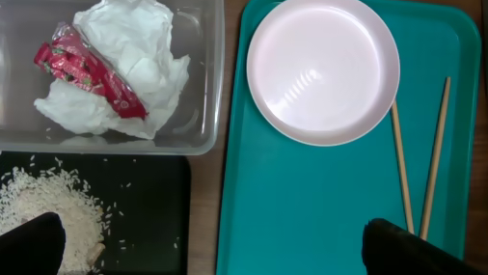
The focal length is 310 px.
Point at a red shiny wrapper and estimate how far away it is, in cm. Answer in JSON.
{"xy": [84, 70], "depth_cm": 35.2}
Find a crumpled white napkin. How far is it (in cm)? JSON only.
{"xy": [132, 51], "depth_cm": 35.5}
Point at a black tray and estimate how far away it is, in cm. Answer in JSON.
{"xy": [147, 206], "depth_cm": 38.4}
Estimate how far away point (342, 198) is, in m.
0.394
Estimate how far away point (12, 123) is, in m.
0.378
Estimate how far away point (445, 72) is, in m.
0.403
